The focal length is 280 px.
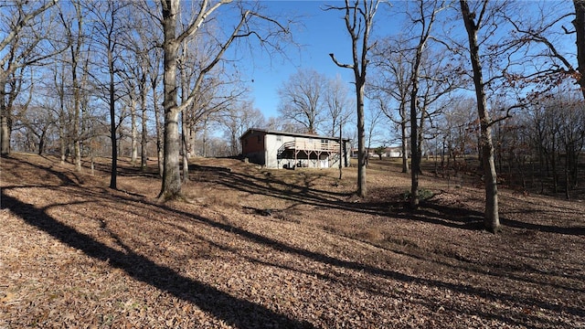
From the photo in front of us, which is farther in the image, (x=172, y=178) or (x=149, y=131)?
(x=149, y=131)

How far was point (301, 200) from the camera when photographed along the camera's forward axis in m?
15.4

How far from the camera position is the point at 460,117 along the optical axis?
21.0m

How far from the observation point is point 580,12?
24.7 ft

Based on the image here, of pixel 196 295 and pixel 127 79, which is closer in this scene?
pixel 196 295

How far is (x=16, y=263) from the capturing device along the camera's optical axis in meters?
4.23

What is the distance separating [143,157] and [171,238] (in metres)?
20.1

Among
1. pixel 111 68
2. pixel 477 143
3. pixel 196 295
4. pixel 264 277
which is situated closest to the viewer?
pixel 196 295

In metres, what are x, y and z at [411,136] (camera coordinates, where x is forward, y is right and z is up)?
(13.23, 5.66, 1.32)

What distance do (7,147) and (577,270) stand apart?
32.7 m

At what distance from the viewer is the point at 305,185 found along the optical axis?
62.8 ft

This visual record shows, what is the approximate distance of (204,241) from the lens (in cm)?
616

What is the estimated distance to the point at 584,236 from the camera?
9281 millimetres

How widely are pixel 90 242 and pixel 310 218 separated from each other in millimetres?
7622

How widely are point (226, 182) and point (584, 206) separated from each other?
62.9 ft

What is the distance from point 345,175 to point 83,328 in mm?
20669

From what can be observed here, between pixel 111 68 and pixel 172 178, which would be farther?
pixel 111 68

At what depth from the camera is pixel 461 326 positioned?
12.5 ft

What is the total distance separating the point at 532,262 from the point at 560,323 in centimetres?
378

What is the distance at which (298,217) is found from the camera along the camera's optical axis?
11586mm

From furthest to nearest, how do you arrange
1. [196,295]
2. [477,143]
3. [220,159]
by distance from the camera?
[220,159] > [477,143] > [196,295]

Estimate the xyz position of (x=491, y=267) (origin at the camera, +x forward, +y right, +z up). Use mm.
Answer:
(6973, 4969, -2570)

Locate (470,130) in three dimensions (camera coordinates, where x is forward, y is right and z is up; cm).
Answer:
(994, 633, 122)
